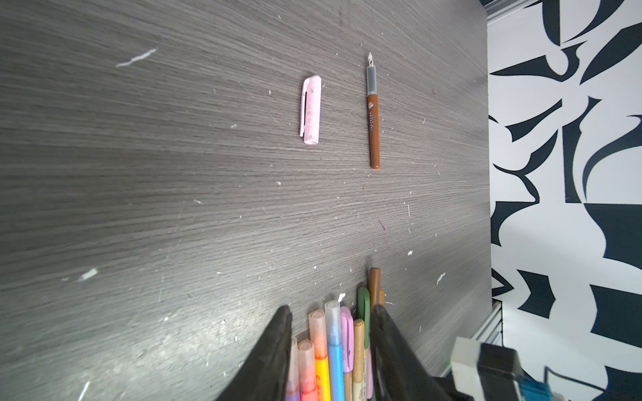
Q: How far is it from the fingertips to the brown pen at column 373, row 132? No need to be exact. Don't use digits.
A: Twenty-one centimetres
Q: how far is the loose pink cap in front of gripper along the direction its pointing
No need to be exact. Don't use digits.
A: Fifteen centimetres
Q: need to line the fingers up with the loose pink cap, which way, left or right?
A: Left
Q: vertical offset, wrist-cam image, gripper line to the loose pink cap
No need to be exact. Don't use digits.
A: Up by six centimetres
